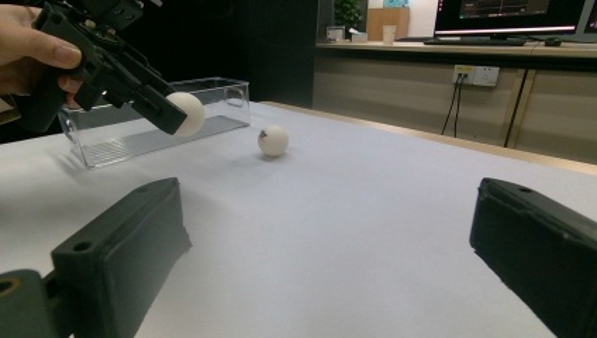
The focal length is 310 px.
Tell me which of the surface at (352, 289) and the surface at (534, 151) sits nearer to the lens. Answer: the surface at (352, 289)
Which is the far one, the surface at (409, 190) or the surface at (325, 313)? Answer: the surface at (409, 190)
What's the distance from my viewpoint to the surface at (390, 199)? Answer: ~29.6 cm
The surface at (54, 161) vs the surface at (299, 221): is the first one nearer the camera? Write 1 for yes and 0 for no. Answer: 0
